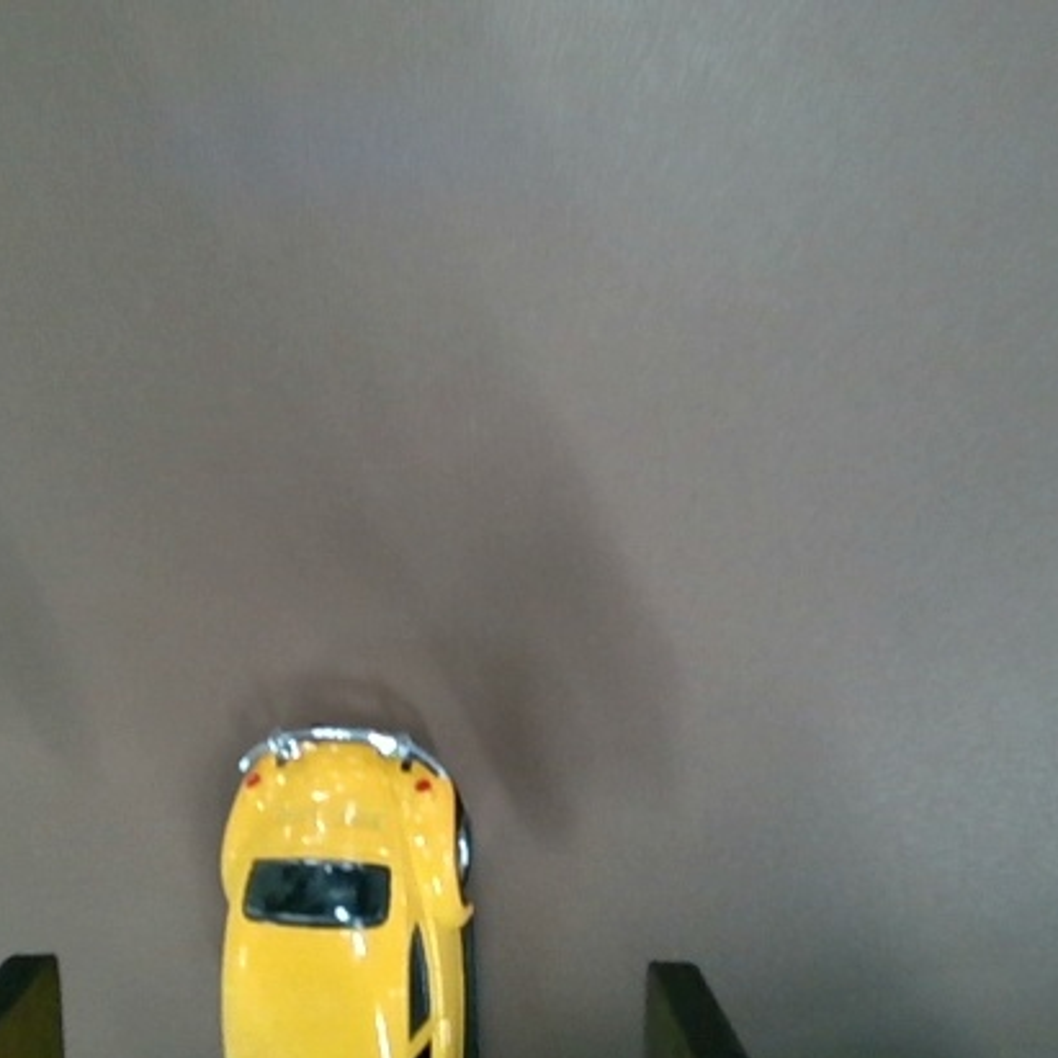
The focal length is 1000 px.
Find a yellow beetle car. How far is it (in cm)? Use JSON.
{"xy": [351, 1048], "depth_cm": 16.7}
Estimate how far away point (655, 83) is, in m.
0.16
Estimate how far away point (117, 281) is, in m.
0.18
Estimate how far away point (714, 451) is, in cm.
17.1
